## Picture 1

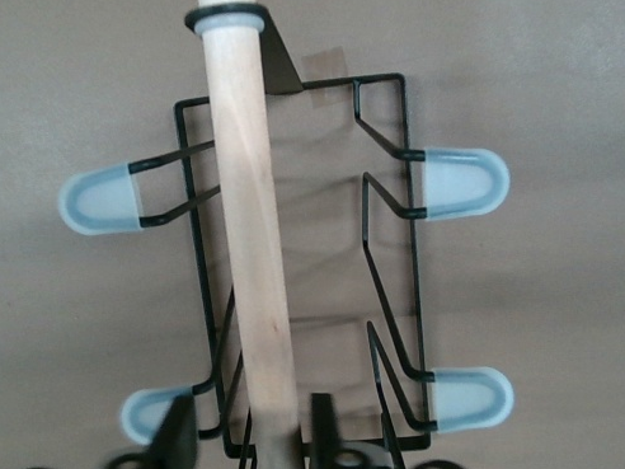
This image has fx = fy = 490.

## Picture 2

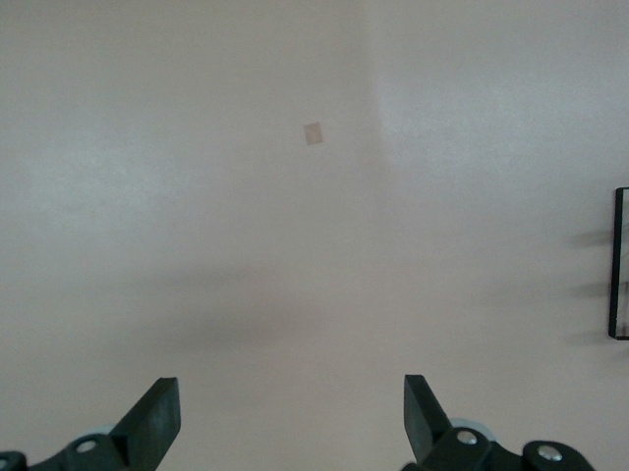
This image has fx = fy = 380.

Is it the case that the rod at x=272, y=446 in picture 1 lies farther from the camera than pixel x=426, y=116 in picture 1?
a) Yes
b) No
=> b
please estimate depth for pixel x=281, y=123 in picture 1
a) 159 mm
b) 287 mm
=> b
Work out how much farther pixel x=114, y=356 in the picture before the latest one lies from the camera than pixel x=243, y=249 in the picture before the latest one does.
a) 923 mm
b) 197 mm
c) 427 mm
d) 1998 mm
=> b
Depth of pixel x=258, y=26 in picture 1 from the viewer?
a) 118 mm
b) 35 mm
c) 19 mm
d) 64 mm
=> a
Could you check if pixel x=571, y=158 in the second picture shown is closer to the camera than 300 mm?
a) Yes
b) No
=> b
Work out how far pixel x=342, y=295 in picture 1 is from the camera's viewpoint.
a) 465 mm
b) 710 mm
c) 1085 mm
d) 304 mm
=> d
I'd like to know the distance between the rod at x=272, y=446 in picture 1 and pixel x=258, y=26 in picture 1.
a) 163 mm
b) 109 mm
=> b
